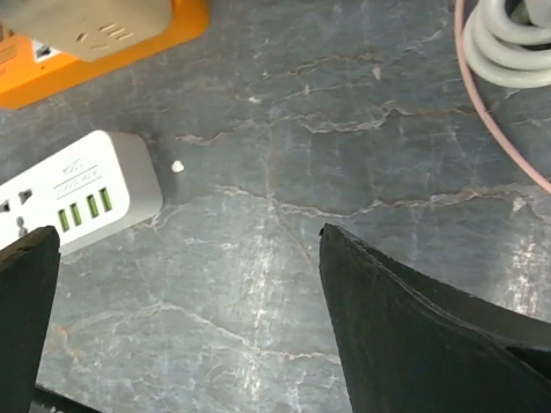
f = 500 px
### Work out how far the surface at (x=125, y=116) is from the camera's viewpoint.
Options: 27.8 centimeters | 58.6 centimeters
27.8 centimeters

### i need the depth for the surface at (x=205, y=246)
Options: 8.6 centimeters | 4.9 centimeters | 26.3 centimeters | 15.1 centimeters
26.3 centimeters

### depth from camera for the surface at (x=457, y=42)
Options: 13.8 centimeters | 21.7 centimeters | 8.8 centimeters | 34.0 centimeters
21.7 centimeters

### How far away does the surface at (x=390, y=194) sit from the point where this was shot?
Options: 23.2 centimeters | 40.1 centimeters
23.2 centimeters

### How long would a straight line from the surface at (x=370, y=0) to the surface at (x=390, y=194) be?
Options: 5.7 centimeters | 8.8 centimeters
8.8 centimeters

### The surface at (x=384, y=315) is how far from the camera?
Options: 3.8 centimeters | 2.3 centimeters | 6.3 centimeters | 10.6 centimeters
10.6 centimeters

